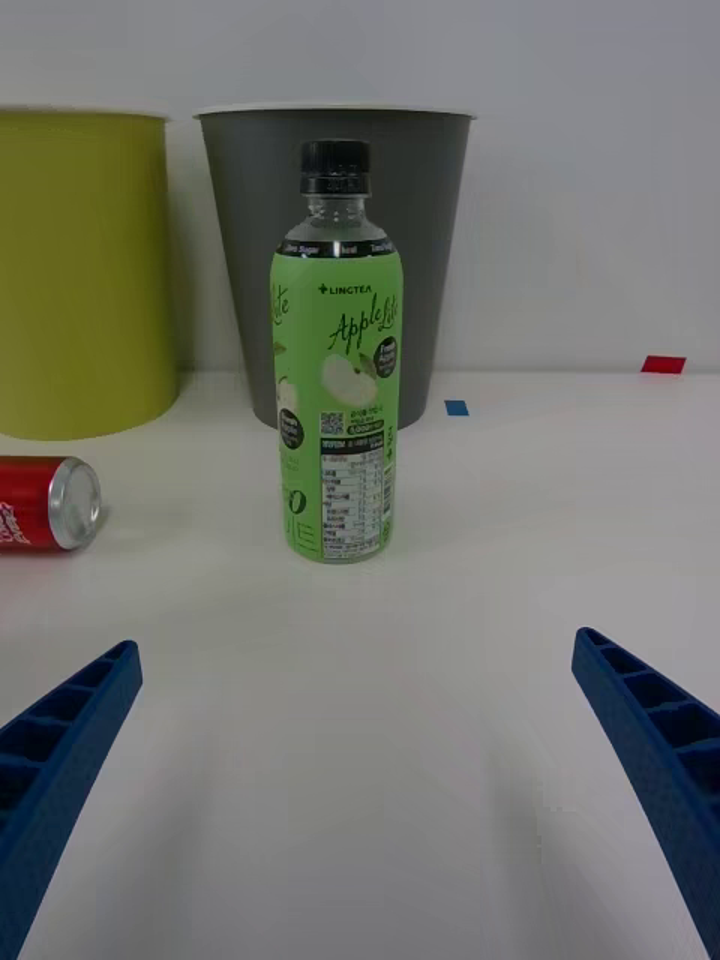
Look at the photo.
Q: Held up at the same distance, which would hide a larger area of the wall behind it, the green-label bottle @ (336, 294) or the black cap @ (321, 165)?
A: the green-label bottle
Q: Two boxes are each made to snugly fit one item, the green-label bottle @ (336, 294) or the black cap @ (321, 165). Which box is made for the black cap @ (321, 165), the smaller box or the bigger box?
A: the smaller box
